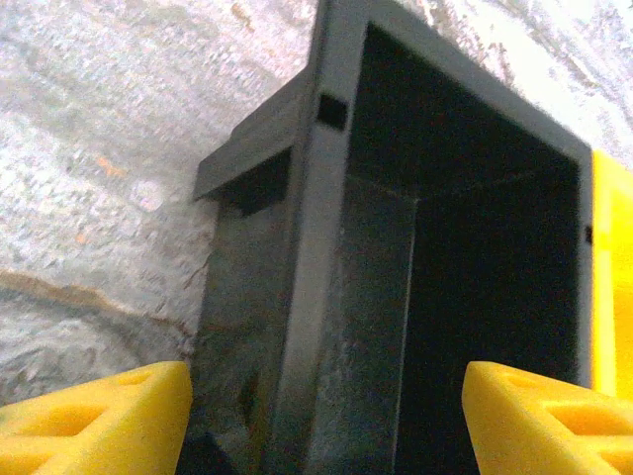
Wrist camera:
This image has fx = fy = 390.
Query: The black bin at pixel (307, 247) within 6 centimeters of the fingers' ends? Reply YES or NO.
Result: YES.
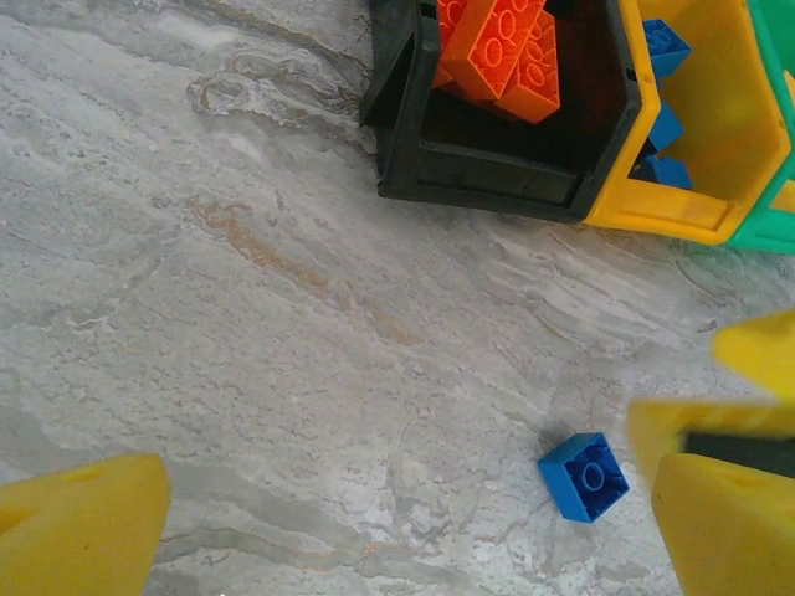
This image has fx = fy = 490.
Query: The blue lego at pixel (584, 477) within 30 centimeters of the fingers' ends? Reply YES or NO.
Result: YES.
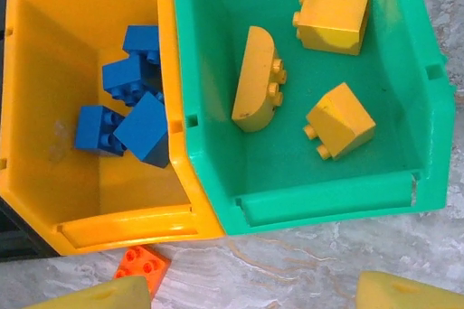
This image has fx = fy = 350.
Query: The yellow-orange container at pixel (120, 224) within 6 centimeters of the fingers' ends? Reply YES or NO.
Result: NO.
